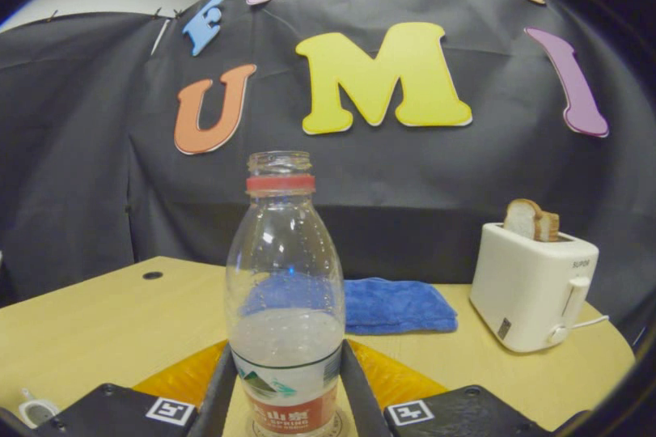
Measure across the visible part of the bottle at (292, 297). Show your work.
Actual size ≈ 5.1 cm
Opposite edges: (225, 300), (343, 295)
Size in the image = √((343 - 225)² + (300 - 295)²) = 118 px
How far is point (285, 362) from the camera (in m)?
0.10
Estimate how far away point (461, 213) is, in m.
0.41
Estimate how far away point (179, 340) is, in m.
0.33
